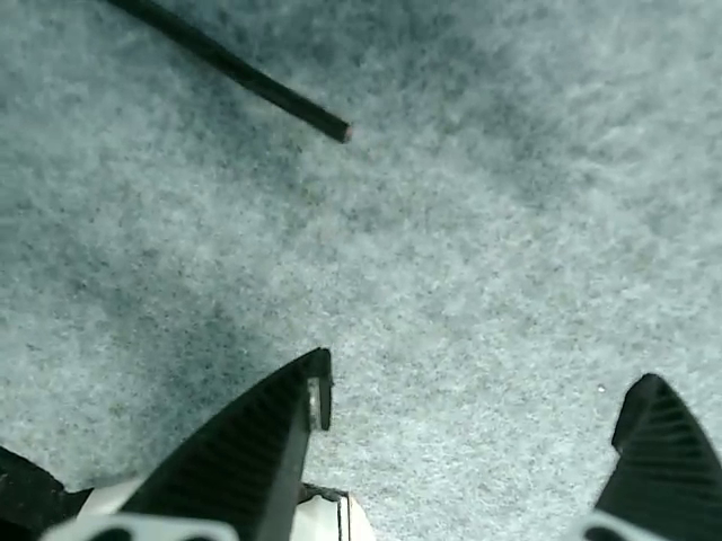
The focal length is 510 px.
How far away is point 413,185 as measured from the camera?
143mm

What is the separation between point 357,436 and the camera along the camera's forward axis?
18.4cm

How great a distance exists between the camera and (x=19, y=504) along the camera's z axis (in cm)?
19.7

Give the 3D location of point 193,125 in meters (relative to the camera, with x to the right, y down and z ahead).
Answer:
(-0.049, -0.039, 0.138)

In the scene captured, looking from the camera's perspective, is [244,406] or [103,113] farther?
[103,113]

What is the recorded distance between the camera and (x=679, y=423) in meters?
0.096

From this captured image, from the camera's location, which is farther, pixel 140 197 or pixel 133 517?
pixel 140 197

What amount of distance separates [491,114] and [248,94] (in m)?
0.064

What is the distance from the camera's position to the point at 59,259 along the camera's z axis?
15.7cm

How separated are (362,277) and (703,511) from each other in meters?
0.102

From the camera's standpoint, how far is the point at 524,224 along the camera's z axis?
0.147 metres

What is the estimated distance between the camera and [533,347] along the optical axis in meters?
0.167

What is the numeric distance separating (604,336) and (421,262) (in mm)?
65

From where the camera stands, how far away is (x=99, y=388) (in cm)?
17.8

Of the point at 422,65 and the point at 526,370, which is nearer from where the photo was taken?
the point at 422,65

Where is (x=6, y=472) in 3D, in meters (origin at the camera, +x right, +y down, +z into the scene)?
(-0.141, 0.078, 0.194)

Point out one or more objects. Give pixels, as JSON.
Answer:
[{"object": "black cable", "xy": [340, 129]}]

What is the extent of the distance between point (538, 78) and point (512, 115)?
0.011 meters
